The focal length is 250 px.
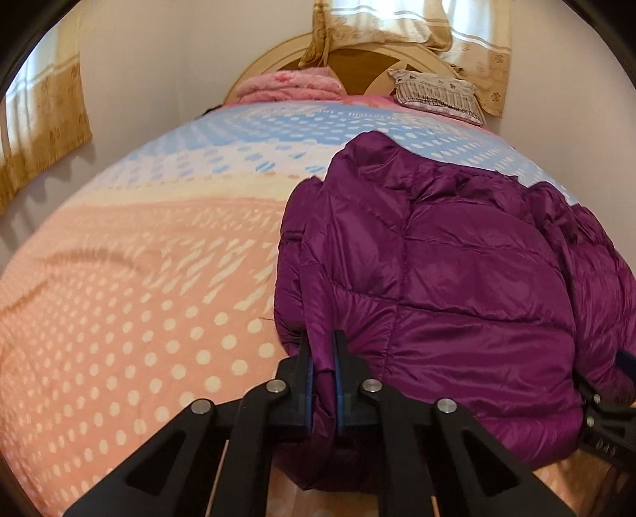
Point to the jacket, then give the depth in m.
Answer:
(457, 278), 0.141 m

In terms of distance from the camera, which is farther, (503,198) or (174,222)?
(174,222)

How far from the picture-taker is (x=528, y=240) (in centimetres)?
15.2

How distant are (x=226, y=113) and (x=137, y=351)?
1.044m

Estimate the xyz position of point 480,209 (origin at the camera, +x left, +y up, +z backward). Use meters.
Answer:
(-0.137, 0.054, -0.171)

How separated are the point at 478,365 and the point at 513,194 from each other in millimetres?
183

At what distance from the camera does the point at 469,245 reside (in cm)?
15.8

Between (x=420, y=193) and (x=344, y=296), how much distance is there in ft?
0.404

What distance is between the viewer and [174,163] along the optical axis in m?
0.379

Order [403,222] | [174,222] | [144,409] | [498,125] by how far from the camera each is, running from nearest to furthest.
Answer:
1. [144,409]
2. [403,222]
3. [174,222]
4. [498,125]

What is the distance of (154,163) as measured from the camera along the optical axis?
39.7cm

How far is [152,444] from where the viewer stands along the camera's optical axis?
4.2 centimetres

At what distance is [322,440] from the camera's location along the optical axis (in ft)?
0.264

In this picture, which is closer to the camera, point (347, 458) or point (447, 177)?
point (347, 458)

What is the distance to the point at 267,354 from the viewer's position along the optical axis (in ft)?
0.442

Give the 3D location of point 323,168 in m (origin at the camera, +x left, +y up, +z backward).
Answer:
(-0.005, 0.147, -0.324)

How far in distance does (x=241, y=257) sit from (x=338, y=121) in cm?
56.1

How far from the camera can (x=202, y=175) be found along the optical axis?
31.9cm
